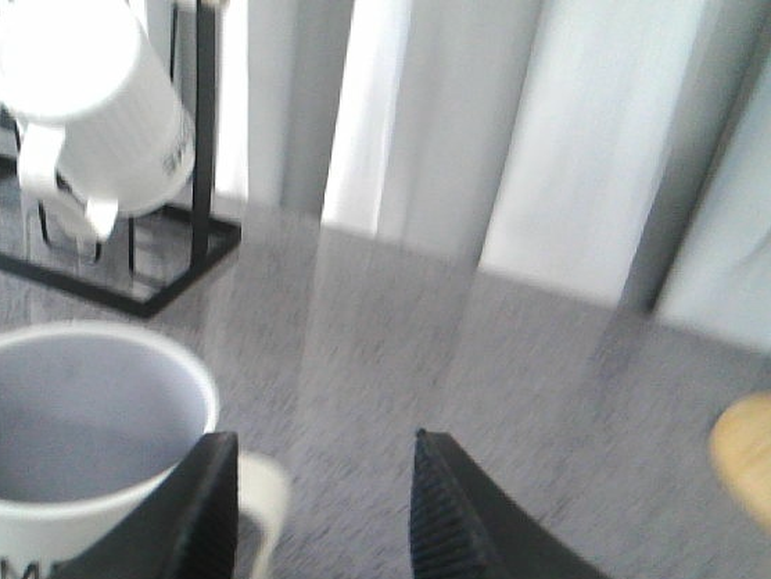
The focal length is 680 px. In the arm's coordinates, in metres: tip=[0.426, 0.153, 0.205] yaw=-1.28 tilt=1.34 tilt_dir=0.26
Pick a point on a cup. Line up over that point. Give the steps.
Cup: pixel (74, 65)
Spot straight below the gripper: below the picture
Offset right in the picture ≈ -0.121 m
Offset up in the picture ≈ 0.259 m
Picture right, in the arm's axes = (cos(yaw), sin(yaw)) = (cos(-1.28), sin(-1.28)) = (0.287, -0.958)
Picture up, in the arm's axes = (-sin(yaw), cos(yaw)) = (0.958, 0.287)
Move = offset right · picture right + offset up · picture up = -0.121 · (0.287, -0.958) + 0.259 · (0.958, 0.287) = (0.213, 0.190) m
New position = tip + move = (0.426, 0.153) + (0.213, 0.190) = (0.639, 0.343) m
Distance to move = √(0.213² + 0.190²) = 0.285 m
Lined up to begin with (within 0.02 m)? 0.285 ≥ 0.02, so no
